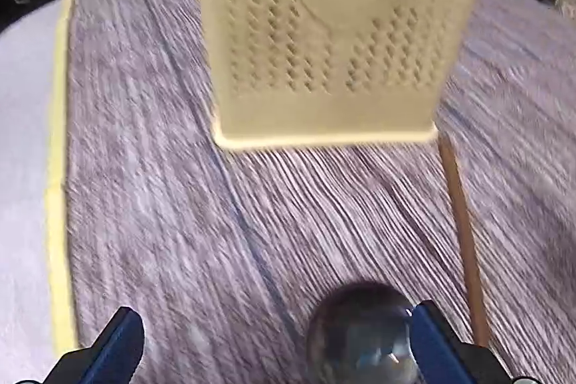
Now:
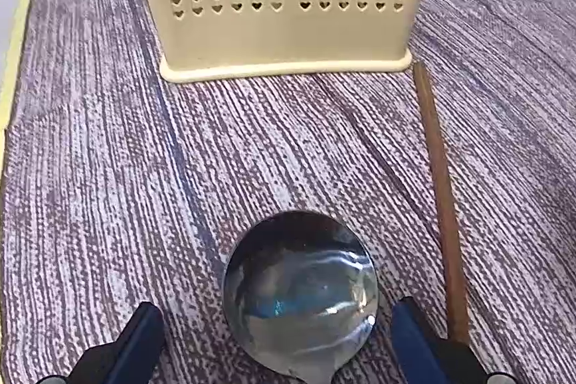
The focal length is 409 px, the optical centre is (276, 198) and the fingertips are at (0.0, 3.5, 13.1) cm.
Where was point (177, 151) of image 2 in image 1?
[240, 219]
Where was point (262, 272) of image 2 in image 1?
[329, 331]
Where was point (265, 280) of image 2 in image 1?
[332, 337]
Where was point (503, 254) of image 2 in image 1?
[517, 306]
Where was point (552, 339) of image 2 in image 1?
[557, 374]
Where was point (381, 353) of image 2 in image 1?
out of view
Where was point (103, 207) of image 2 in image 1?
[177, 269]
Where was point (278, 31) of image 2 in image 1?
[324, 108]
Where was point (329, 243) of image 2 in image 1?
[380, 303]
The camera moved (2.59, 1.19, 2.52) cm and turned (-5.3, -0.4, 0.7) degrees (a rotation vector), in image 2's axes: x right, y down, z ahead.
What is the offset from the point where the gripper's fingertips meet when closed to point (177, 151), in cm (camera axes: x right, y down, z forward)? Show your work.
Same point in image 1: (240, 219)
Lens distortion: small
Without the rotation = (240, 219) rotated by (5.3, 0.4, -0.7) degrees = (243, 182)
Parallax in x = 243 - 177 = 66 px
Pixels from centre = 243 - 276 = -33 px
Depth = (focal length × move right - pixels from centre × move ahead) / parallax = (409 × 2.59 - (-33) × 2.52) / 66 = (1059.31 - (-83.16)) / 66 = 1142.47 / 66 = 17.3 cm
Right of the camera = (x - centre x) × depth / focal length = (177 - 276) × 17.3 / 409 = -4.2 cm
Down from the camera = (y - centre y) × depth / focal length = (151 - 198) × 17.3 / 409 = -2.0 cm
Offset = (right, down, depth) - fingertips = (-4.2, -2.0, 17.3) - (0.0, 3.5, 13.1) = (-4.2, -5.5, 4.2) cm
Between the fingers? no
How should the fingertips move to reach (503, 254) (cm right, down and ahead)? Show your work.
Same point in image 1: (517, 306)
Lens distortion: too large to triangulate
Estimated depth ≈ 13.4 cm
Right of the camera ≈ 8.4 cm
Down from the camera ≈ 2.1 cm
Offset = (right, down, depth) - fingertips = (8.4, 2.1, 13.4) - (0.0, 3.5, 13.1) = (8.4, -1.4, 0.3) cm
Between the fingers? no
